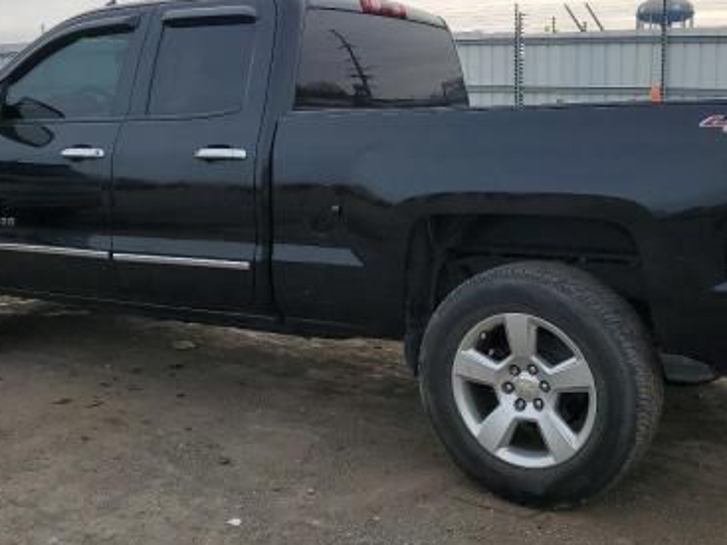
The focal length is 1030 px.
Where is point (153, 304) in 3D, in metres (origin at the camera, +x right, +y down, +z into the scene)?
(-0.96, 0.14, 4.76)

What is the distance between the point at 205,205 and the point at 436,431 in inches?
55.6

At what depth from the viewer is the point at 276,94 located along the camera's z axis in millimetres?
4309

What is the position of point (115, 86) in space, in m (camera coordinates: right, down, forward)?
(-1.16, -0.88, 4.84)

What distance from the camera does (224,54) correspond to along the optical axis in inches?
179

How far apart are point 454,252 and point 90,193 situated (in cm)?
181

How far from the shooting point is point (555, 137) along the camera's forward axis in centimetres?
356

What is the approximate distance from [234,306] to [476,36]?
14.7m

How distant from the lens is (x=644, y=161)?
3401mm

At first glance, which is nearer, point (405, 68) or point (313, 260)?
point (313, 260)

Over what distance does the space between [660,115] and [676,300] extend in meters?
0.62

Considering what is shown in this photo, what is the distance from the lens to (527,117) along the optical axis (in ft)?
11.9

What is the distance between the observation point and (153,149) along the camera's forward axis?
4572 millimetres

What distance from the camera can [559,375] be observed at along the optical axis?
11.6ft

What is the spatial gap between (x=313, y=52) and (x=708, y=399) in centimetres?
248

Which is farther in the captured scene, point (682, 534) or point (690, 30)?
point (690, 30)

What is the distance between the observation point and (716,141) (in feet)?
10.8

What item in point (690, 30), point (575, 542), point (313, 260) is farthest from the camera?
point (690, 30)

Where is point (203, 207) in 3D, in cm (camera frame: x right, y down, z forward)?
(-69, -28, 442)

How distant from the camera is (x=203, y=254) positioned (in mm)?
4439

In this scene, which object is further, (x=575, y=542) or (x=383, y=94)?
(x=383, y=94)

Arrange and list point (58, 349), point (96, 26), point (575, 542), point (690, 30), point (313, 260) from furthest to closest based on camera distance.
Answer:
point (690, 30) → point (58, 349) → point (96, 26) → point (313, 260) → point (575, 542)

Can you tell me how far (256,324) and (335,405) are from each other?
69 centimetres
